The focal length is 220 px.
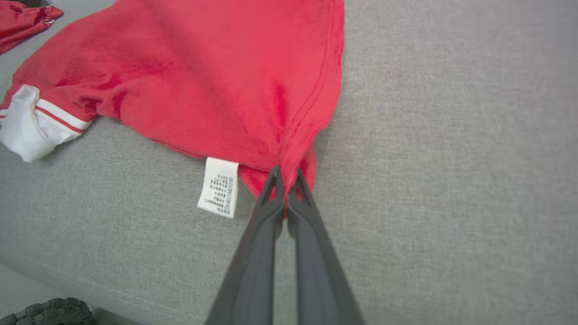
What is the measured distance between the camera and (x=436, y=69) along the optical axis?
0.579ft

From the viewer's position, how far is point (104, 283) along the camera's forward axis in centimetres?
15.3

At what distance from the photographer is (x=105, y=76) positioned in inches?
8.35

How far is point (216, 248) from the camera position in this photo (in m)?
0.148

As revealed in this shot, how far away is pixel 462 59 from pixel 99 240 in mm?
326

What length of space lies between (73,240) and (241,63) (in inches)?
7.76

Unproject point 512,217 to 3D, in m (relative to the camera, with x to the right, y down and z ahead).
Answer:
(0.134, 0.034, 0.124)

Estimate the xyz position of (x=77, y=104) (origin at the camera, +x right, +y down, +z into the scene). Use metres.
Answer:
(-0.200, -0.053, 0.203)

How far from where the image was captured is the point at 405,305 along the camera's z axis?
0.398 feet

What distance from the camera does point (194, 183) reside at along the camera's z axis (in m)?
0.166

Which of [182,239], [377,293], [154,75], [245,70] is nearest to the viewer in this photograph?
[377,293]

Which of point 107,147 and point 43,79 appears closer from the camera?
point 107,147

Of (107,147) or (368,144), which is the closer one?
(368,144)

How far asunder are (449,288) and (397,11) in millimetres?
245

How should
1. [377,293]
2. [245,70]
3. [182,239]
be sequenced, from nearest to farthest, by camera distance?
1. [377,293]
2. [182,239]
3. [245,70]

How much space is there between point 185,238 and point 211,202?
1.96 inches

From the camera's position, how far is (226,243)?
0.147 meters

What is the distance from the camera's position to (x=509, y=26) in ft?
0.625

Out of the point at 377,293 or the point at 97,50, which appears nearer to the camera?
the point at 377,293

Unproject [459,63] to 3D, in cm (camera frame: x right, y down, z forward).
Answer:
(14.2, -7.9, 17.6)

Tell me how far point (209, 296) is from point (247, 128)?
0.379ft

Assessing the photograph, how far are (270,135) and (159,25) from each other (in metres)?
0.171

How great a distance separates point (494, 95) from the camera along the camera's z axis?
0.522 feet
